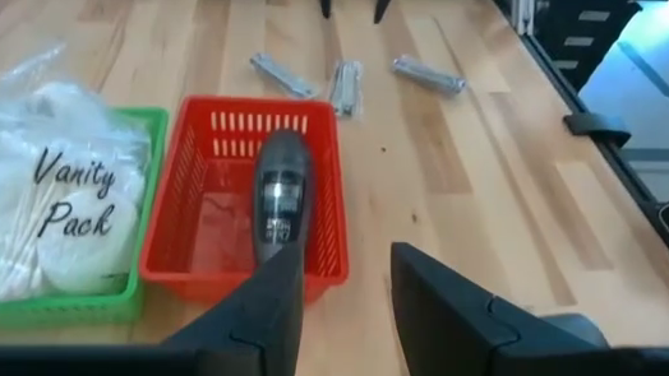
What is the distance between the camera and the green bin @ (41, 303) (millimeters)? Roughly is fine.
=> 202 mm
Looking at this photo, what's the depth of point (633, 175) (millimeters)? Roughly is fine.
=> 382 mm
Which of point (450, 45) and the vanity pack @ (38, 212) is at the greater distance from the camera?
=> point (450, 45)
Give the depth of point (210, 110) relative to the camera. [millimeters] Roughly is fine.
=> 313 mm
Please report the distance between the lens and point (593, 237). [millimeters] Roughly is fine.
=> 333 mm
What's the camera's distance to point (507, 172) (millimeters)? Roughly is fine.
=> 370 mm
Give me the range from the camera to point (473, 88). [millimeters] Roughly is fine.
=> 448 mm
